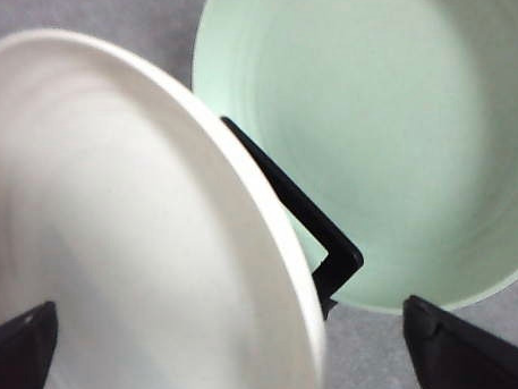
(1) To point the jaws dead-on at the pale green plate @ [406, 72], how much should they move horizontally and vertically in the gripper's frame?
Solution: 0.080 m to the right, 0.048 m up
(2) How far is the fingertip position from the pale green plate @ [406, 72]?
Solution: approximately 0.171 m
